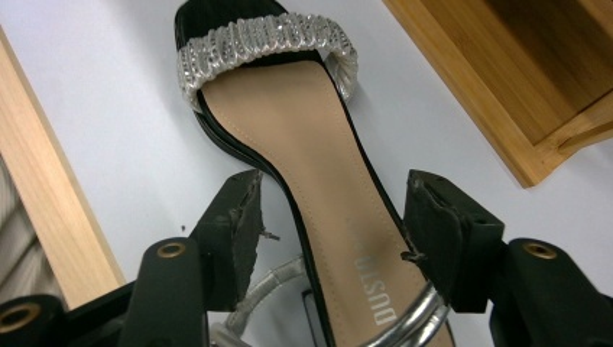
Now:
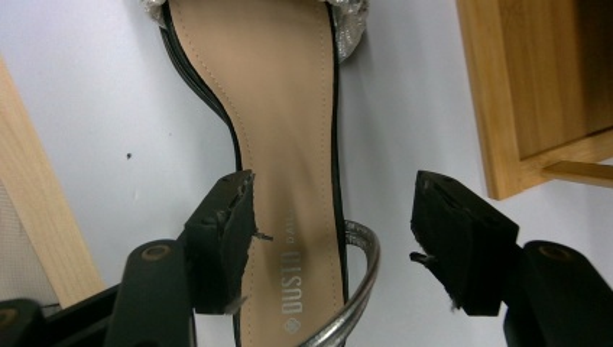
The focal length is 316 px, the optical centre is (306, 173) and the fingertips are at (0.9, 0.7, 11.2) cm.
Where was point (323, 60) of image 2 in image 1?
[332, 104]
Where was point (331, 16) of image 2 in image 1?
[328, 73]
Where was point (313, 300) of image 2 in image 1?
[403, 302]
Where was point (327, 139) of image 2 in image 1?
[358, 158]
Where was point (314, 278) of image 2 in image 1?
[394, 280]
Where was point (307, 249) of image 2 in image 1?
[376, 252]
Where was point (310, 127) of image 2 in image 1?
[340, 154]
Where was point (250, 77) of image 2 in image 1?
[278, 129]
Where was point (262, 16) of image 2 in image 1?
[275, 86]
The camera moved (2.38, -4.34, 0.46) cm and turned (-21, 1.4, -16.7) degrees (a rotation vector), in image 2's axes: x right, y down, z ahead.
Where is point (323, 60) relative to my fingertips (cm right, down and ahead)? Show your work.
Match in image 1: (332, 104)
Lens distortion: small
Corrected for the turn = (332, 104) rotated by (21, -1.4, 16.7) degrees = (368, -20)
Parallax in y = -20 − 60 = -80 px
Pixels from centre = -20 − 173 = -193 px
Depth = (focal length × move down − pixels from centre × move ahead) ÷ parallax = (316 × (-4.34) − (-193) × 0.46) ÷ (-80) = (-1371.44 − (-88.78)) ÷ (-80) = -1282.66 ÷ (-80) = 16.0 cm
Right of the camera = (x − centre x) × depth ÷ focal length = (323 − 306) × 16.0 ÷ 316 = 0.9 cm
Down from the camera = (y − centre y) × depth ÷ focal length = (60 − 173) × 16.0 ÷ 316 = -5.7 cm
Offset = (right, down, depth) − fingertips = (0.9, -5.7, 16.0) − (0.9, 0.7, 11.2) = (0.0, -6.4, 4.8) cm
Would closing now pinch that exact spot? no
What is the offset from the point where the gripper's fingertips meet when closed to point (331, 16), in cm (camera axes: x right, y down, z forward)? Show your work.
Match in image 1: (328, 73)
Lens distortion: small
Corrected for the turn = (328, 73) rotated by (21, -1.4, 16.7) degrees = (377, -63)
Parallax in y = -63 − 16 = -79 px
Pixels from centre = -63 − 173 = -236 px
Depth = (focal length × move down − pixels from centre × move ahead) ÷ parallax = (316 × (-4.34) − (-236) × 0.46) ÷ (-79) = (-1371.44 − (-108.56)) ÷ (-79) = -1262.88 ÷ (-79) = 16.0 cm
Right of the camera = (x − centre x) × depth ÷ focal length = (331 − 306) × 16.0 ÷ 316 = 1.3 cm
Down from the camera = (y − centre y) × depth ÷ focal length = (16 − 173) × 16.0 ÷ 316 = -7.9 cm
Offset = (right, down, depth) − fingertips = (1.3, -7.9, 16.0) − (0.9, 0.7, 11.2) = (0.4, -8.6, 4.8) cm
Would closing now pinch that exact spot? no
